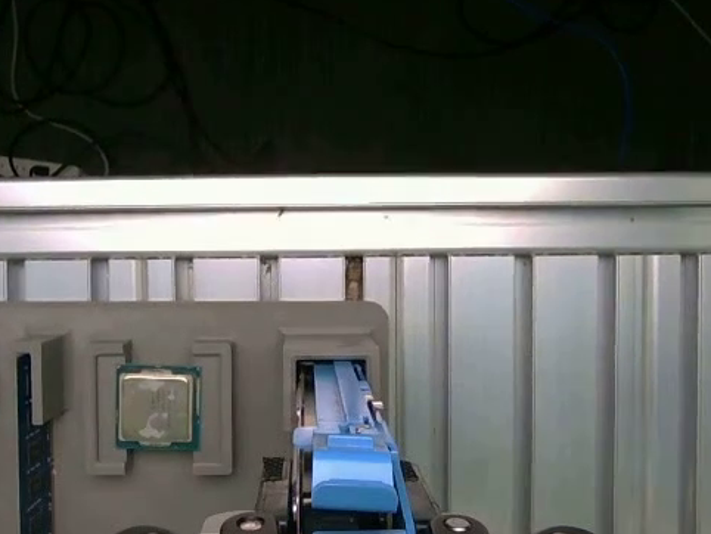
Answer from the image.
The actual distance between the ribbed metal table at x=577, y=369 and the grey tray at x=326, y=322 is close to 12.3 centimeters.
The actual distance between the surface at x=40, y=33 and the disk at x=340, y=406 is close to 116.4 centimeters.
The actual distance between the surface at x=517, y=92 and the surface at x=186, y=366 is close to 102.0 centimeters.
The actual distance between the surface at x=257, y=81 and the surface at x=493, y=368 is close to 92.5 centimeters.
